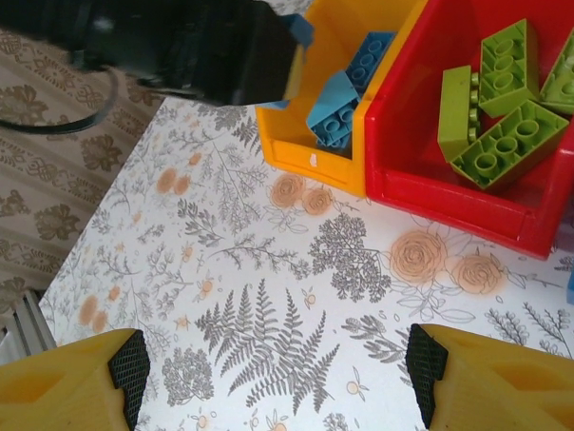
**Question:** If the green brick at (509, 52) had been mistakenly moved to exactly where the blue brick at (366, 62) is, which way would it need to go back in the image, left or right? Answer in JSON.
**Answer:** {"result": "right"}

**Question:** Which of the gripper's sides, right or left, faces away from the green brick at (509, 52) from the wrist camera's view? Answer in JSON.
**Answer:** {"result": "left"}

